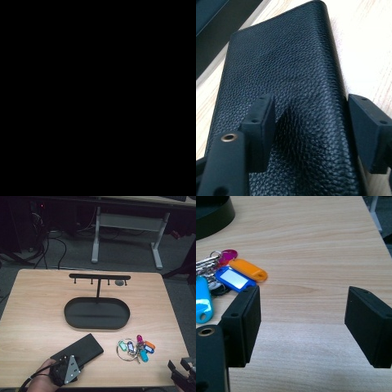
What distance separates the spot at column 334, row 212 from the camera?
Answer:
about 29.0 centimeters
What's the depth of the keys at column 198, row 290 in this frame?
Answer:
about 16.7 centimeters
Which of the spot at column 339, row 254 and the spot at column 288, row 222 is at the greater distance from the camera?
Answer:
the spot at column 288, row 222
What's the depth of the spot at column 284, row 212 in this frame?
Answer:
about 31.2 centimeters
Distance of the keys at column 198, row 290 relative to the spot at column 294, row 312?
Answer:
about 9.4 centimeters
